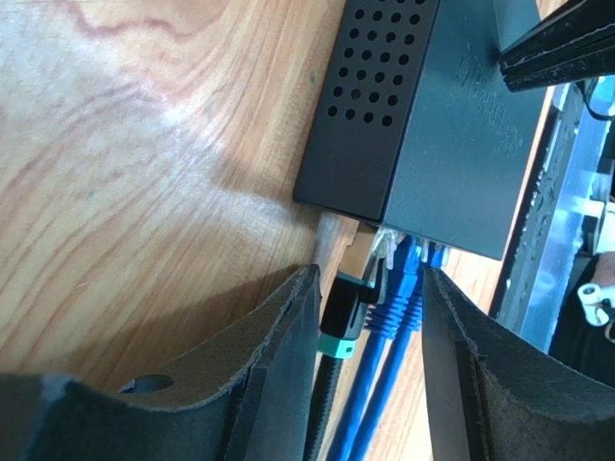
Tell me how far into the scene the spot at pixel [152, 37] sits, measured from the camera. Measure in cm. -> 9.2 centimetres.
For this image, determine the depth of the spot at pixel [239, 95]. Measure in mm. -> 113 millimetres.
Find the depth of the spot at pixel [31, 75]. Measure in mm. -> 78 millimetres.
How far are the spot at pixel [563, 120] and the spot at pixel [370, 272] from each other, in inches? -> 15.9 inches.
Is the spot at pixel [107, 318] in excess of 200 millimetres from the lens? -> No.
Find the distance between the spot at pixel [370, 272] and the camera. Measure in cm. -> 14.8 centimetres.
